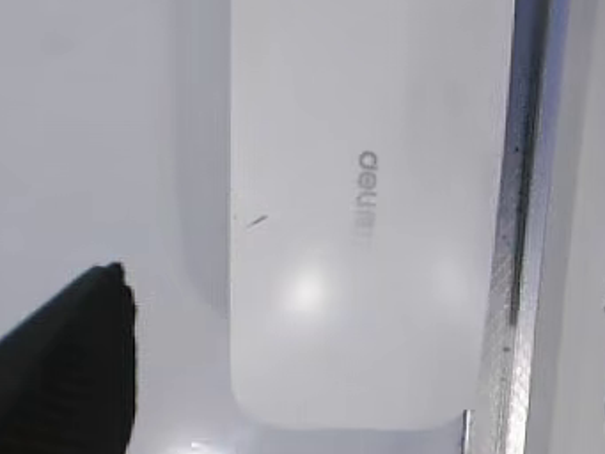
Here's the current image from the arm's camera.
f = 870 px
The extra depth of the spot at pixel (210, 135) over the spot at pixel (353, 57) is 47 mm.
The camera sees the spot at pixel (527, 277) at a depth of 238 mm.
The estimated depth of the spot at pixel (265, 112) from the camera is 187 mm.
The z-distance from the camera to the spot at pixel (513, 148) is 223 mm.
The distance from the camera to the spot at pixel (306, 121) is 187 mm.
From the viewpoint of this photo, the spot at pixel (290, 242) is 198 mm away.
